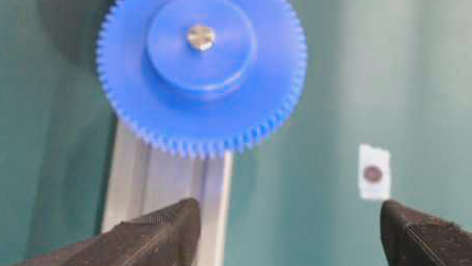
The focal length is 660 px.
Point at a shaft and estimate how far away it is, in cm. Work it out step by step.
Pixel: (200, 37)
Opposite edges: (186, 34), (214, 41)
Apparent size = √((214 - 186)² + (41 - 34)²) = 29 px
True size ≈ 1.3 cm
Depth = focal length × true size / apparent size = 660 × 1.3 / 29 = 29.6 cm
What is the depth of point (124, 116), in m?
0.31
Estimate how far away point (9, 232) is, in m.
0.34
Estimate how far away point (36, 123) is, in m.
0.36
